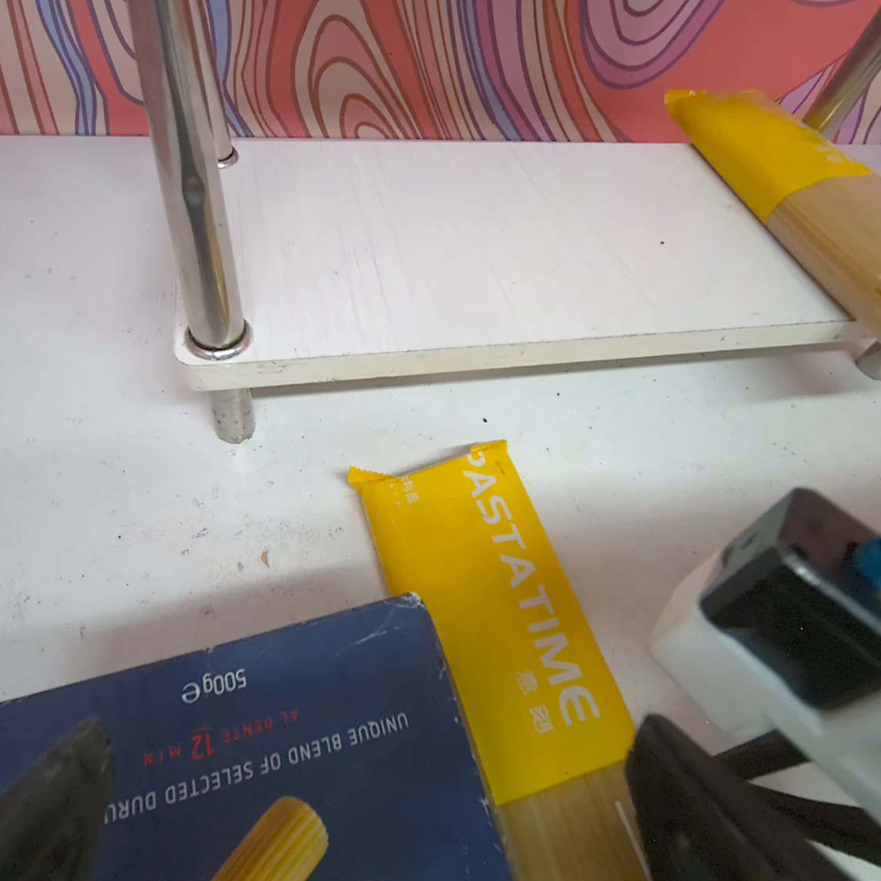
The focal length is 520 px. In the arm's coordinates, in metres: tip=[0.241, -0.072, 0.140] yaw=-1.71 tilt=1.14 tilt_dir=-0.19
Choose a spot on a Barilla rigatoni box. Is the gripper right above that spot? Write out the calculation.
Barilla rigatoni box: pixel (263, 765)
Spot straight below the gripper: (340, 805)
Offset right in the picture: about -0.022 m
Offset up in the picture: about 0.008 m
Picture right, in the arm's axes = (cos(yaw), sin(yaw)) = (cos(-1.71), sin(-1.71)) = (-0.139, -0.990)
Picture up, in the arm's axes = (-sin(yaw), cos(yaw)) = (0.990, -0.139)
Move = offset right * picture right + offset up * picture up = -0.022 * (-0.139, -0.990) + 0.008 * (0.990, -0.139) = (0.011, 0.021) m
Goal = tip + move = (0.241, -0.072) + (0.011, 0.021) = (0.252, -0.051) m
Distance to move = sqrt(0.011^2 + 0.021^2) = 0.024 m
Lined up (within 0.02 m)? 0.024 >= 0.02, so no
